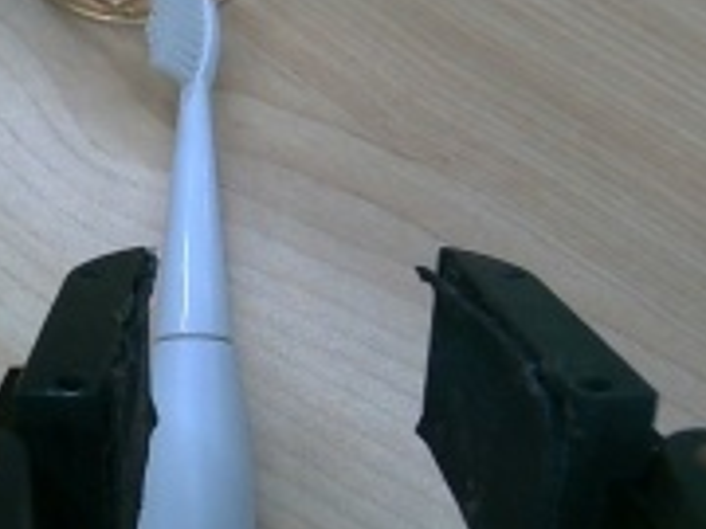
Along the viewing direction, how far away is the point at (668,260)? 194 mm.
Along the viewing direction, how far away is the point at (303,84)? 198 mm.
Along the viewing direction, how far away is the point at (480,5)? 208 mm.
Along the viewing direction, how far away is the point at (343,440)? 176 mm.
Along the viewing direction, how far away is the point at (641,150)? 201 mm.
